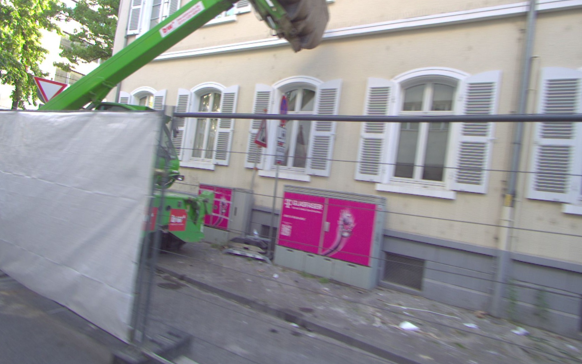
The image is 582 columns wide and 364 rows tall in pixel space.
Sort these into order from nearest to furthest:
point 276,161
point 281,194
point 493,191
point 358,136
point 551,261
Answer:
point 551,261
point 493,191
point 358,136
point 281,194
point 276,161

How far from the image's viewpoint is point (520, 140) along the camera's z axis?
530 cm

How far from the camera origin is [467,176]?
569 cm

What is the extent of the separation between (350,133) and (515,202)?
311cm

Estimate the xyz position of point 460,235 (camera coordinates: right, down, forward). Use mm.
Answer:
(2912, 886, 5715)

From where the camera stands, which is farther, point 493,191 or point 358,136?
point 358,136

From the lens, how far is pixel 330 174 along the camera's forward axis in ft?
23.0

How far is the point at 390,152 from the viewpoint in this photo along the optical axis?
6.47 meters

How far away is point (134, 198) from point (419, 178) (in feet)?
17.1

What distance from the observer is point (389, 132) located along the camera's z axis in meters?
6.46

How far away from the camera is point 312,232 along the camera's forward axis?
639cm

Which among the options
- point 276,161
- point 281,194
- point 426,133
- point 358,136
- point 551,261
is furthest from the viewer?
point 276,161

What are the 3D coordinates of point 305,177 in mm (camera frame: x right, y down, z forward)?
(320, -103, 7252)

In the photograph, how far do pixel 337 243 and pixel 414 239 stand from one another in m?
1.38

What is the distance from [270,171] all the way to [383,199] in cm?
308

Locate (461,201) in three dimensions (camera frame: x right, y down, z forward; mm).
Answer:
(2961, 323, 5764)

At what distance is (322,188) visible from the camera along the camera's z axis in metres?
7.11

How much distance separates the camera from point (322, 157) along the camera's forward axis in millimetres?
7097

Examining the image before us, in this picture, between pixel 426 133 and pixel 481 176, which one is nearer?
pixel 481 176

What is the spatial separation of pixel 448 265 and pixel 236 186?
16.4 ft

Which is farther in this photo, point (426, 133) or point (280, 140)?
point (280, 140)

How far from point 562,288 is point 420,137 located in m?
3.13

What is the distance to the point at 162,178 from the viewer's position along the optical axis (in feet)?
7.90
